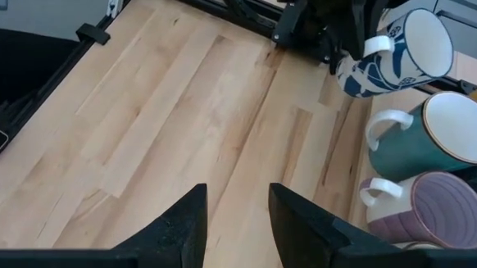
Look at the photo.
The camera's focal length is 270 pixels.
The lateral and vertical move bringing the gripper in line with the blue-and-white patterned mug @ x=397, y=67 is 19.9 cm to the right and 3.5 cm up.
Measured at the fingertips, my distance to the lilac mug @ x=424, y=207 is 28.1 cm.
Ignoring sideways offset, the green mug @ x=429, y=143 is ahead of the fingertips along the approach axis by 19.2 cm.
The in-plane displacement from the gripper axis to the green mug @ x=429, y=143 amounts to 23.8 cm to the right and 4.8 cm down.
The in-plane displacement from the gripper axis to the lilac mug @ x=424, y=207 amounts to 21.5 cm to the right and 10.6 cm down.
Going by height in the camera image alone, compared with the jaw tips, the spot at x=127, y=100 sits higher.
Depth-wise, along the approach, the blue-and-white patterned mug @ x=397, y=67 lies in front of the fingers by 22.2 cm.
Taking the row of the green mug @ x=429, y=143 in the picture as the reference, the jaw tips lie below it.
